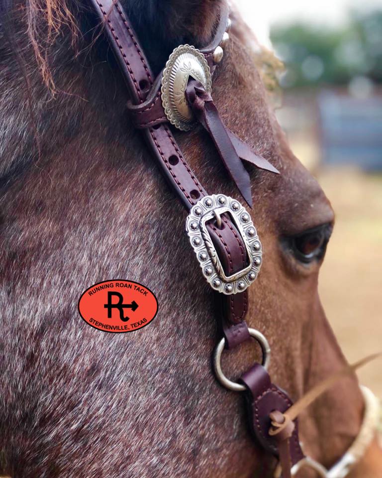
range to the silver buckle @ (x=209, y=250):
45.0 cm
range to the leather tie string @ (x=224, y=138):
46.7 cm
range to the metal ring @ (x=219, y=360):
47.6 cm
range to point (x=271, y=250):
50.2 cm
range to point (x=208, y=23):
47.2 cm
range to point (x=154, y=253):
46.7 cm
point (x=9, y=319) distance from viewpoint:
45.1 cm
